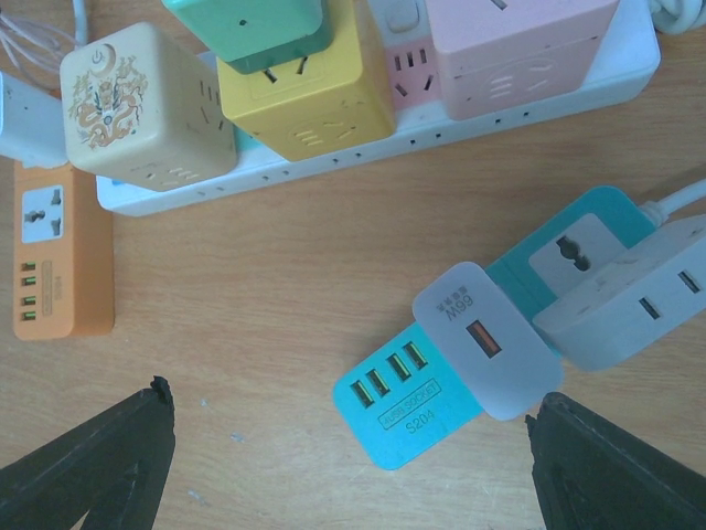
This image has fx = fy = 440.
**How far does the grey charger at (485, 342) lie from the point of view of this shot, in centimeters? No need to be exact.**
14

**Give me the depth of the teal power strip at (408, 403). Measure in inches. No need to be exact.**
8

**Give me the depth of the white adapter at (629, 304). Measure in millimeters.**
125

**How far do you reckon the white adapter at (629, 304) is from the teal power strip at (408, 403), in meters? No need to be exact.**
0.10

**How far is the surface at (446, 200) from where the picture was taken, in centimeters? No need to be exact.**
23

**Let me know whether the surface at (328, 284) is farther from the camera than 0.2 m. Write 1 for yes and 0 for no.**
1

